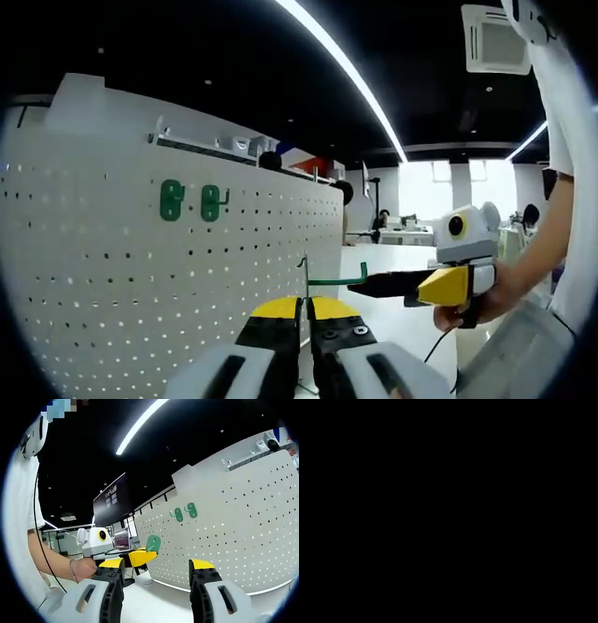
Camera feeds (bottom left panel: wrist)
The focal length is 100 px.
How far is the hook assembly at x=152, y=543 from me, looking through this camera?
17.4 centimeters.
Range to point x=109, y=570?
7.5 centimeters.
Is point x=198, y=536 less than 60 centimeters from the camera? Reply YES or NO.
YES.
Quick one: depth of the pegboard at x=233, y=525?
18.4 centimeters.
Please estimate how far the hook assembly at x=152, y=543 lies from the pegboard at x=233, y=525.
19.7 centimeters.
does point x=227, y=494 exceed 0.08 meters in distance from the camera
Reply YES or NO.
YES.
